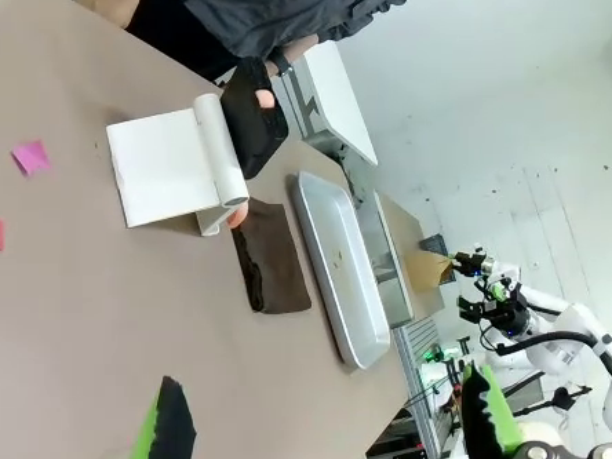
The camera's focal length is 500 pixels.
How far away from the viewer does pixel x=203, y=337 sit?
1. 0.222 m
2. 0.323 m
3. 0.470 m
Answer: 3
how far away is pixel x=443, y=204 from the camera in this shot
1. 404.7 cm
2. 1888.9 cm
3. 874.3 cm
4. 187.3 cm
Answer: 1
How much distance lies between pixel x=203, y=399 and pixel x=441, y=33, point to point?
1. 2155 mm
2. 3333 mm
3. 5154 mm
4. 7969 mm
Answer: 2
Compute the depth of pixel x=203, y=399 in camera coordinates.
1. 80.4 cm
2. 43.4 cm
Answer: 2
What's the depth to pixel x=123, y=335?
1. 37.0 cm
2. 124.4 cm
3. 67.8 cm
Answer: 1
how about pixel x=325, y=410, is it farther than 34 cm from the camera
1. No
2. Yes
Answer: 2
